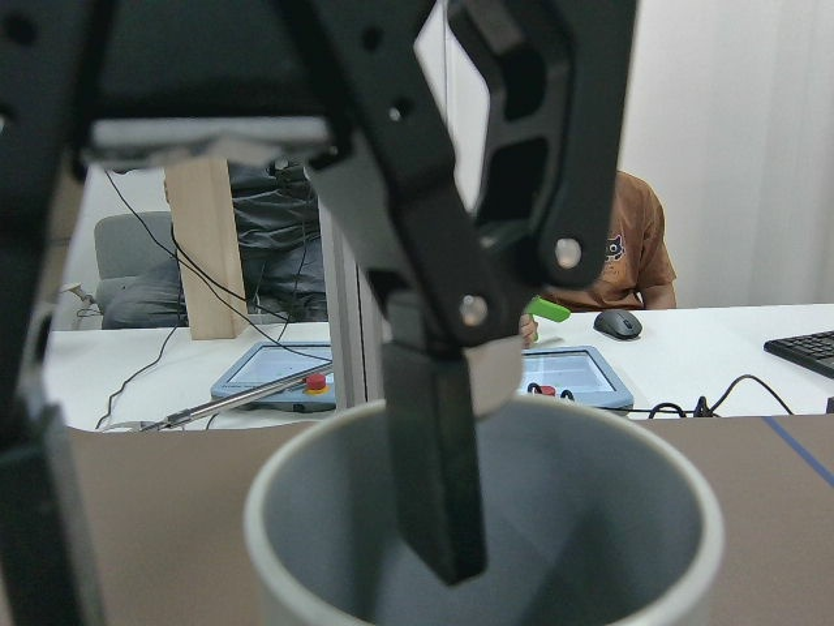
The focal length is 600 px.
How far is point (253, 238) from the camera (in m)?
1.573
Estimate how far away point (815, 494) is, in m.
0.486
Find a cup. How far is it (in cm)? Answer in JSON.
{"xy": [603, 521], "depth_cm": 13.8}
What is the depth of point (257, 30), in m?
0.092
